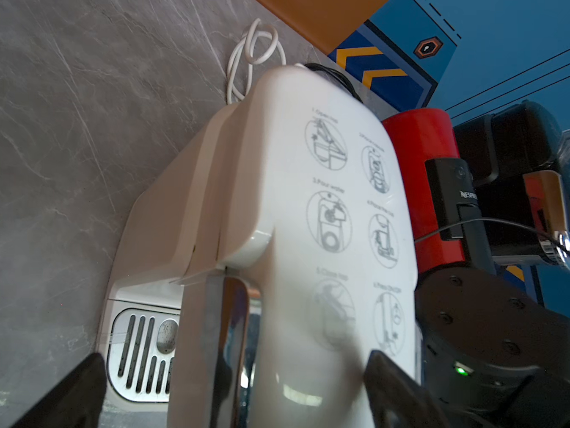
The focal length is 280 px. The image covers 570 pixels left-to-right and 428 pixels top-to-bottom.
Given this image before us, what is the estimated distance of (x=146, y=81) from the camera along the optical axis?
0.32 m

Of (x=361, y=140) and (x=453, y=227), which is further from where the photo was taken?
(x=453, y=227)

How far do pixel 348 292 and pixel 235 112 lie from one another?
0.09m

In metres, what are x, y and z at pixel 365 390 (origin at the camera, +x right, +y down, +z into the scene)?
(0.026, 0.056, 0.106)

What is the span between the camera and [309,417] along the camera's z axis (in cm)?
9.6

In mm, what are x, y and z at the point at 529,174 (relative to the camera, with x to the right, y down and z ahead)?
(276, -44, 382)

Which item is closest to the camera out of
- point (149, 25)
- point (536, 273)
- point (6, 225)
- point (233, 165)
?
point (233, 165)

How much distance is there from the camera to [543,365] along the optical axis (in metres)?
0.16

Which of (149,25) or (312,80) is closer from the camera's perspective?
(312,80)

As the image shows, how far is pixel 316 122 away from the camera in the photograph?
130mm

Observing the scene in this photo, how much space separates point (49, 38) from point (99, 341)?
296mm

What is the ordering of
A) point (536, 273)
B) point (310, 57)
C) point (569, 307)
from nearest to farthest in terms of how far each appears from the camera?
point (310, 57), point (569, 307), point (536, 273)

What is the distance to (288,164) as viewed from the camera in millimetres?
112

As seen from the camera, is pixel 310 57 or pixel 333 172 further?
pixel 310 57

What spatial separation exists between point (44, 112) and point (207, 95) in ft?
0.63

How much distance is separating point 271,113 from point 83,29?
0.32 meters

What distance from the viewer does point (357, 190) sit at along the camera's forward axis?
0.434ft

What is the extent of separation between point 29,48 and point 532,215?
57.4cm

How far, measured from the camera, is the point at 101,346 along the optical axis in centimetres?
23.1

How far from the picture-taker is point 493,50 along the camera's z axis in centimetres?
60.1

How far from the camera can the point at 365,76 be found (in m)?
0.66

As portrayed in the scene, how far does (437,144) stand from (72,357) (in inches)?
15.38

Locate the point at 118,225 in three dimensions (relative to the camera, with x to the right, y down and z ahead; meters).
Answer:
(-0.172, 0.011, 0.269)
